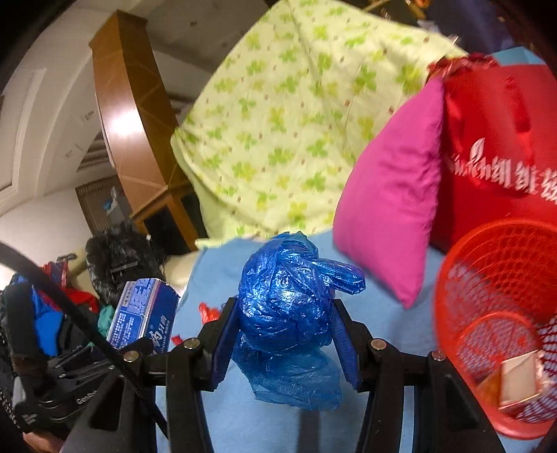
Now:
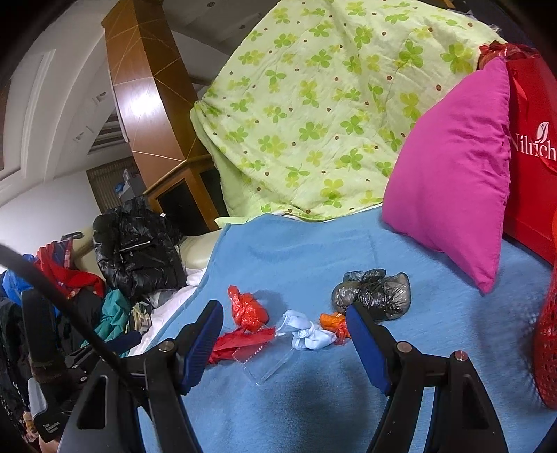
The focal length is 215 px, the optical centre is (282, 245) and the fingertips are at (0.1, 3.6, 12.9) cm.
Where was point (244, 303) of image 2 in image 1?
[210, 317]
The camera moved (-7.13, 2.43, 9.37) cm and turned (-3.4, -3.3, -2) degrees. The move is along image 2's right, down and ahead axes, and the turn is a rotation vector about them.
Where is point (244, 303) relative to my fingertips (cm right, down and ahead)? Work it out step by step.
In image 1: (210, 317)
Lens distortion: too large to triangulate
Depth by eye ≈ 37.8 cm
Right of the camera ≈ -6.9 cm
Down from the camera ≈ 10.4 cm
From the fingertips = (right, down, depth) − fingertips = (-6.9, 10.4, 37.8) − (0.1, 3.6, 12.9) = (-7.0, 6.8, 24.9) cm
Would closing now pinch that exact spot? no
